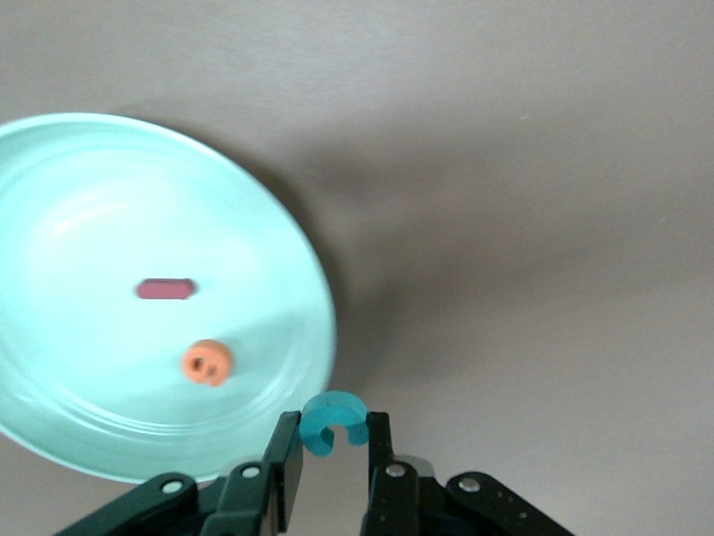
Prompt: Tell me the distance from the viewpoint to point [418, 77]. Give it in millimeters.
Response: 191

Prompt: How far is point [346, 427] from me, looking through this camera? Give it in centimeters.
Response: 14.6

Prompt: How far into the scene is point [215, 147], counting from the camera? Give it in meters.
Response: 0.200

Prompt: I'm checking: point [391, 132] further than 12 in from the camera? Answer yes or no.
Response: No

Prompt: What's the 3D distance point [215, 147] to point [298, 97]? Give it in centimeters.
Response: 4.5

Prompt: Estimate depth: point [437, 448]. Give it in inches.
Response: 10.5

